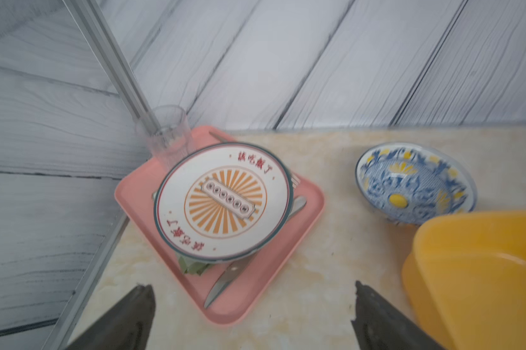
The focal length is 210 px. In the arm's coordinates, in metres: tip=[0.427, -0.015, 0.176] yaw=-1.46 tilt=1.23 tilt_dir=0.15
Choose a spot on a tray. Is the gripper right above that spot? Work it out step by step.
Tray: pixel (134, 196)
Where the gripper would land: (261, 340)
Offset right in the picture: about -0.199 m
Offset up in the picture: about 0.182 m
Picture right, in the arm's axes = (cos(yaw), sin(yaw)) = (cos(-1.46), sin(-1.46)) = (0.111, -0.994)
Picture up, in the arm's axes = (-sin(yaw), cos(yaw)) = (0.994, 0.111)
Move = offset right * picture right + offset up * picture up = -0.199 * (0.111, -0.994) + 0.182 * (0.994, 0.111) = (0.159, 0.218) m
Goal = tip + move = (0.427, -0.015) + (0.159, 0.218) = (0.586, 0.203) m
Distance to move = sqrt(0.159^2 + 0.218^2) = 0.270 m
Lined up (within 0.02 m)? 0.270 >= 0.02, so no
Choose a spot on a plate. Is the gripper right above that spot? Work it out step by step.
Plate: pixel (223, 200)
Where the gripper would land: (261, 340)
Offset right in the picture: about -0.043 m
Offset up in the picture: about 0.148 m
Picture right, in the arm's axes = (cos(yaw), sin(yaw)) = (cos(-1.46), sin(-1.46)) = (0.111, -0.994)
Picture up, in the arm's axes = (-sin(yaw), cos(yaw)) = (0.994, 0.111)
Move = offset right * picture right + offset up * picture up = -0.043 * (0.111, -0.994) + 0.148 * (0.994, 0.111) = (0.142, 0.059) m
Goal = tip + move = (0.427, -0.015) + (0.142, 0.059) = (0.569, 0.044) m
Distance to move = sqrt(0.142^2 + 0.059^2) = 0.154 m
Lined up (within 0.02 m)? 0.154 >= 0.02, so no
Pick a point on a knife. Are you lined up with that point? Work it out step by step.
Knife: pixel (225, 284)
Where the gripper would land: (261, 340)
Offset right in the picture: about -0.038 m
Offset up in the picture: about 0.048 m
Picture right, in the arm's axes = (cos(yaw), sin(yaw)) = (cos(-1.46), sin(-1.46)) = (0.111, -0.994)
Picture up, in the arm's axes = (-sin(yaw), cos(yaw)) = (0.994, 0.111)
Move = offset right * picture right + offset up * picture up = -0.038 * (0.111, -0.994) + 0.048 * (0.994, 0.111) = (0.043, 0.043) m
Goal = tip + move = (0.427, -0.015) + (0.043, 0.043) = (0.470, 0.028) m
Distance to move = sqrt(0.043^2 + 0.043^2) = 0.061 m
Lined up (within 0.02 m)? 0.061 >= 0.02, so no
